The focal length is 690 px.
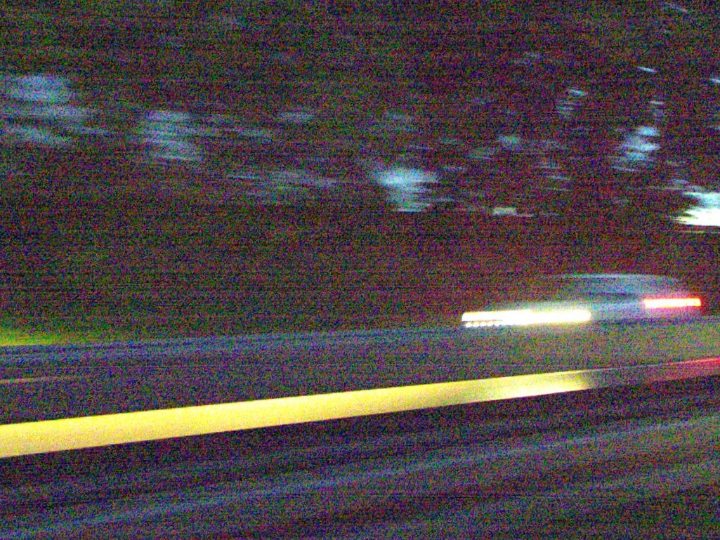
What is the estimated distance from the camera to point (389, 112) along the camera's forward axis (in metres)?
16.1

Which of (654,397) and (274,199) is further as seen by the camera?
(274,199)

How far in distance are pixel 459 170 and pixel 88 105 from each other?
451 inches

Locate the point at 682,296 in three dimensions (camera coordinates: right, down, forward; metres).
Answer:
(6.21, 0.50, 13.09)

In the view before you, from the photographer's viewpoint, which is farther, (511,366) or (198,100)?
(198,100)

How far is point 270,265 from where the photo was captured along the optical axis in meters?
17.7

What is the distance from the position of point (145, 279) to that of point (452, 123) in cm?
892

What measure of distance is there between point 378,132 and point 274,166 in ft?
9.29

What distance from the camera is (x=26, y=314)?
1430cm

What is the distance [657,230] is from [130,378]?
1974 cm

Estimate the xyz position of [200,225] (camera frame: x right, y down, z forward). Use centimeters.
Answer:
(-377, -103, 1660)

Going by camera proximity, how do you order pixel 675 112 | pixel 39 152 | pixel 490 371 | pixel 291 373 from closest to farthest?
pixel 490 371, pixel 291 373, pixel 39 152, pixel 675 112

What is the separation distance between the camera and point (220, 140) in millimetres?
17787

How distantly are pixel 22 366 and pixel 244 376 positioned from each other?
521cm

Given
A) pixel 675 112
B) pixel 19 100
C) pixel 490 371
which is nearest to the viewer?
pixel 490 371

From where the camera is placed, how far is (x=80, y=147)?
1476cm

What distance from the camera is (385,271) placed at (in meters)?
19.3

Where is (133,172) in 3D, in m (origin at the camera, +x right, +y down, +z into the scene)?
(-5.13, -2.15, 15.96)

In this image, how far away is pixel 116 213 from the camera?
15551mm

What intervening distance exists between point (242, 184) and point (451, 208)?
20.2 feet

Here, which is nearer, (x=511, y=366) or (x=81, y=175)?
(x=511, y=366)

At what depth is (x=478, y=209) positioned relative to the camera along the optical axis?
21.0m

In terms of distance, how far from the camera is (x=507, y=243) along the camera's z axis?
23151 millimetres
